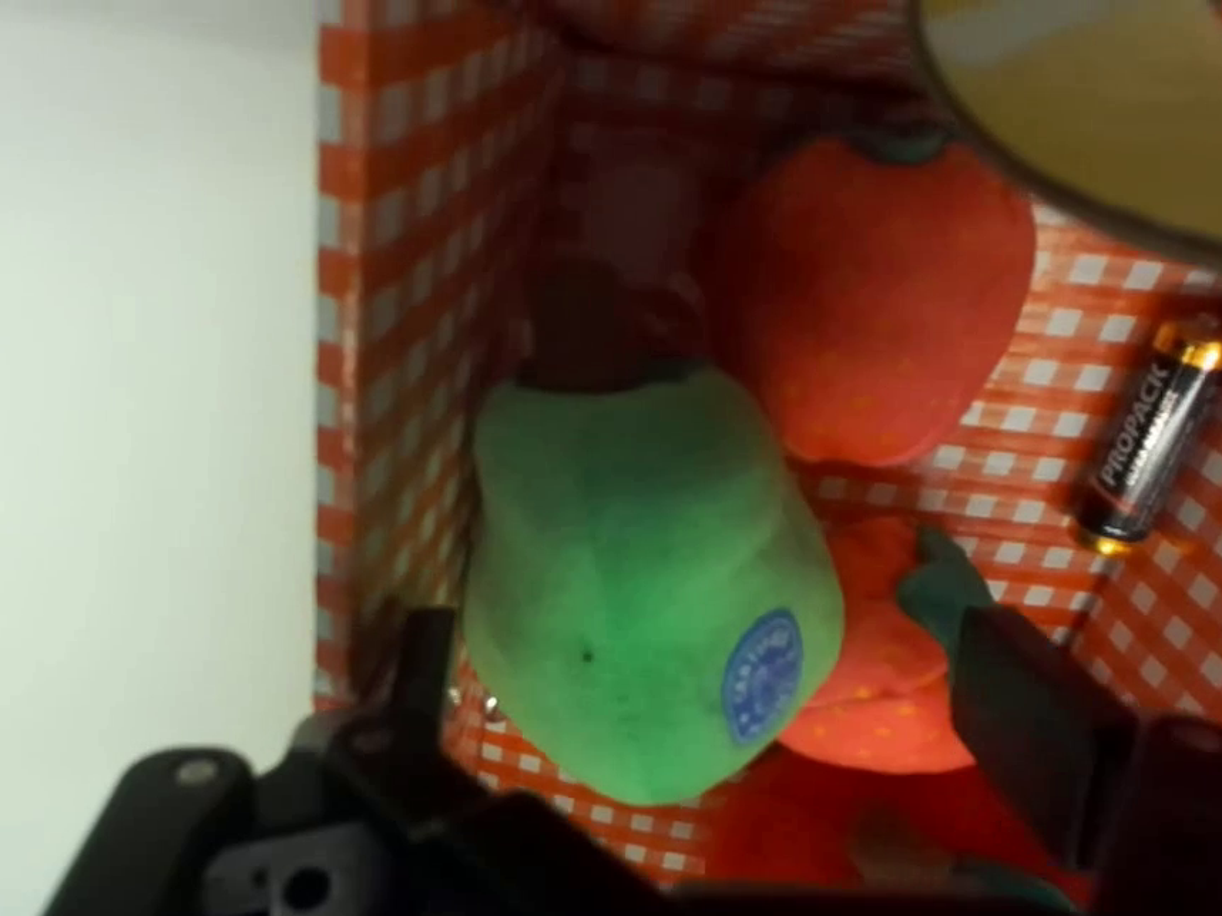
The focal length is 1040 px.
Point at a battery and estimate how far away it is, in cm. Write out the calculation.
Pixel: (1155, 435)
Edges: (1094, 548), (1209, 322)
Apparent span = sqrt((1209 - 1094)**2 + (548 - 322)**2) = 254 px
True span ~ 4.8 cm
Depth = focal length * true span / apparent span = 1040 * 4.8 / 254 = 19.7 cm
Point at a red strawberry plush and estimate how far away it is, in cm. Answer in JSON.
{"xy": [879, 721], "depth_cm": 19.1}
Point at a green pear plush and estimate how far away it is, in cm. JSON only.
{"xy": [651, 597], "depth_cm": 14.9}
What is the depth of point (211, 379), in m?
0.230
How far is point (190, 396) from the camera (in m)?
0.233
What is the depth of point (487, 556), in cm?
16.8
